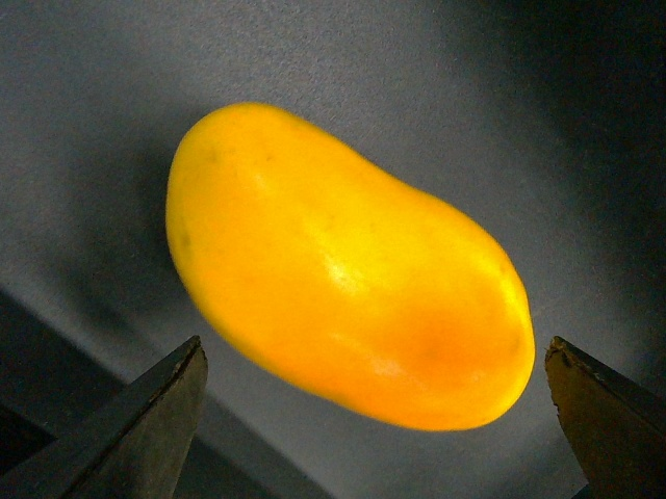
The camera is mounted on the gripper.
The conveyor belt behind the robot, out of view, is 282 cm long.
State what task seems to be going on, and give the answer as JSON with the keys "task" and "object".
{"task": "possibly reaching to grasp or having just released an object", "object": "yellow-orange mango-like fruit"}
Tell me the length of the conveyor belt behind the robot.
The conveyor belt is 282 cm long.
closer to camera: the surface at [635, 326] or the surface at [379, 334]? Return JSON.
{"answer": "surface at [379, 334]"}
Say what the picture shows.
The picture shows a yellow-orange, mango-like fruit on a dark surface, seen from above between two dark gripper fingers.
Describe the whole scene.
A smooth, elongated yellow-orange object that looks like a mango lies on a dark grey surface. Dark gripper fingertips show at the lower left and lower right edges of the picture. The surroundings are dim, and the object has a bright, slightly glossy skin.
Is the surface at [358, 345] out past 0.038 metres from the camera? Return JSON.
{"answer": true}
So how far away from us is the mango @ [349, 270] in this picture, in meters? Return JSON.
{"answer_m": 0.083}
